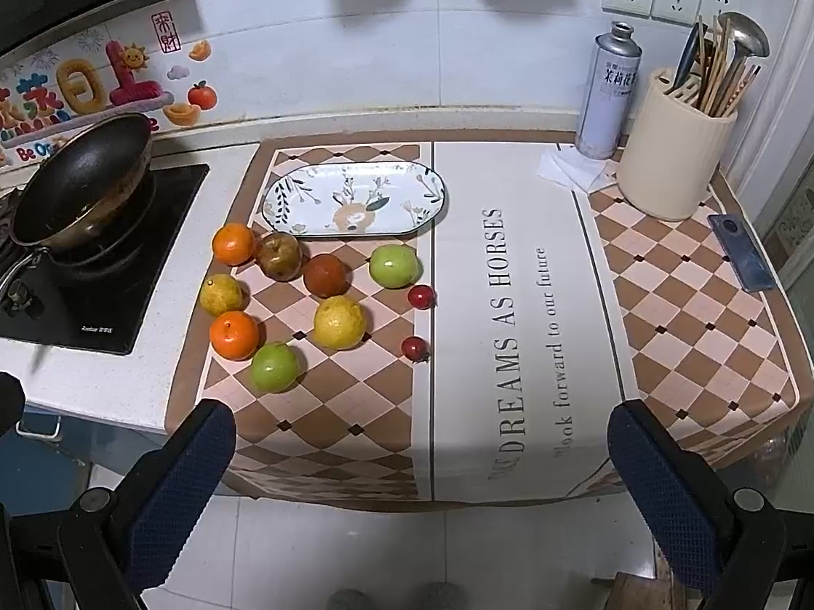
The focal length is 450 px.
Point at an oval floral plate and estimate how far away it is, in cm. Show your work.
Position in the image: (365, 198)
Edges: (263, 202), (444, 197)
Size in the image = sqrt((444 - 263)^2 + (202 - 197)^2) = 181 px
Real size: about 28.3 cm
Depth = focal length * real size / size in the image = 450 * 28.3 / 181 = 70.4 cm
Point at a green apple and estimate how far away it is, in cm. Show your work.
Position in the image: (393, 267)
Edges: (369, 266), (420, 266)
Size in the image = 420 - 369 = 51 px
Real size: about 6.6 cm
Depth = focal length * real size / size in the image = 450 * 6.6 / 51 = 58.2 cm
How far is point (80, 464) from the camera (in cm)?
105.2
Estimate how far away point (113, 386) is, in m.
0.509
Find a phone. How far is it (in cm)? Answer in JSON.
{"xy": [749, 261], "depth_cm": 58.4}
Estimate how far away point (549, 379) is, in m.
0.505
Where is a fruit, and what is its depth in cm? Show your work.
Position in the image: (341, 323)
Edges: (313, 319), (366, 326)
Size in the image = sqrt((366 - 313)^2 + (326 - 319)^2) = 53 px
Real size: about 6.3 cm
Depth = focal length * real size / size in the image = 450 * 6.3 / 53 = 53.5 cm
